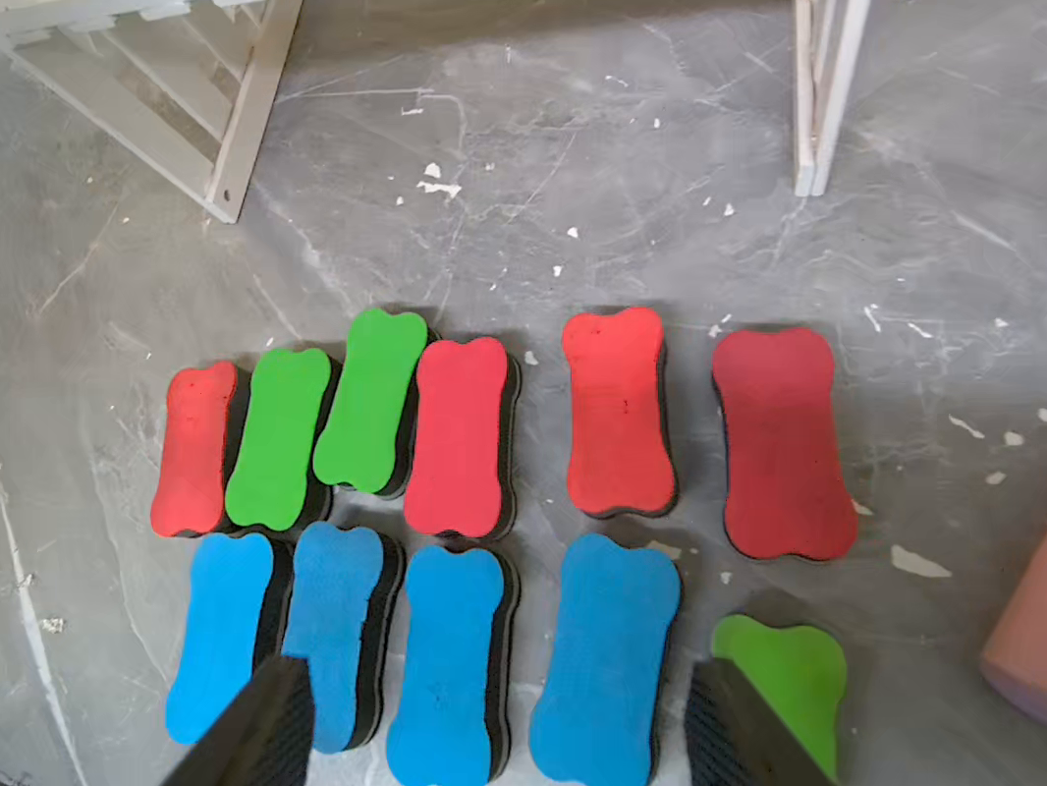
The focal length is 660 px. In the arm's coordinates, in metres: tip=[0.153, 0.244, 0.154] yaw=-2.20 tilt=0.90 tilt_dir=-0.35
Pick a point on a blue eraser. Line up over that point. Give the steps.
Blue eraser: pixel (593, 722)
Where the gripper would land: (623, 650)
Gap right in the image ≈ -0.010 m
Gap up in the image ≈ -0.018 m
Image right, in the arm's axes = (cos(yaw), sin(yaw)) = (cos(-2.20), sin(-2.20)) = (-0.589, -0.808)
Image up, in the arm's axes = (-sin(yaw), cos(yaw)) = (0.808, -0.589)
Move = gap right * image right + gap up * image up = -0.010 * (-0.589, -0.808) + (-0.018) * (0.808, -0.589) = (-0.009, 0.019) m
Goal = tip + move = (0.153, 0.244) + (-0.009, 0.019) = (0.144, 0.263) m
Distance to move = sqrt((-0.009)^2 + 0.019^2) = 0.021 m
Lined up before moving (within 0.02 m)? 0.021 >= 0.02, so no
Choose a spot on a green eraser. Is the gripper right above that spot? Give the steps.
Green eraser: pixel (363, 436)
Where the gripper would land: (623, 650)
Gap right in the image ≈ -0.098 m
Gap up in the image ≈ 0.071 m
Image right, in the arm's axes = (cos(yaw), sin(yaw)) = (cos(-2.20), sin(-2.20)) = (-0.589, -0.808)
Image up, in the arm's axes = (-sin(yaw), cos(yaw)) = (0.808, -0.589)
Move = gap right * image right + gap up * image up = -0.098 * (-0.589, -0.808) + 0.071 * (0.808, -0.589) = (0.115, 0.037) m
Goal = tip + move = (0.153, 0.244) + (0.115, 0.037) = (0.268, 0.281) m
Distance to move = sqrt(0.115^2 + 0.037^2) = 0.121 m
Lined up (within 0.02 m)? 0.121 >= 0.02, so no
